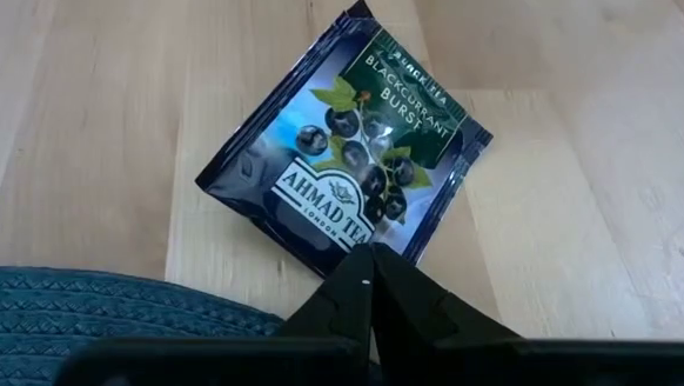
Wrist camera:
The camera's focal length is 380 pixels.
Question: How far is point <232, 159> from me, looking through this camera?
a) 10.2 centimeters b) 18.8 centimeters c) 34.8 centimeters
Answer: a

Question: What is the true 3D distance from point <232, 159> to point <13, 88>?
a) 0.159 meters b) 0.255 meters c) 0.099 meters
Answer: c

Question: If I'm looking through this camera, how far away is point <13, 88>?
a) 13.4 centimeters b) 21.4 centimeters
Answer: a

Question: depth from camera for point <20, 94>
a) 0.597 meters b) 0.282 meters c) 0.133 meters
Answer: c

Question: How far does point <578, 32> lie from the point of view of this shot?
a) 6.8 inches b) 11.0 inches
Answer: a

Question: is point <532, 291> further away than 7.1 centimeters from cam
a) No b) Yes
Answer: b

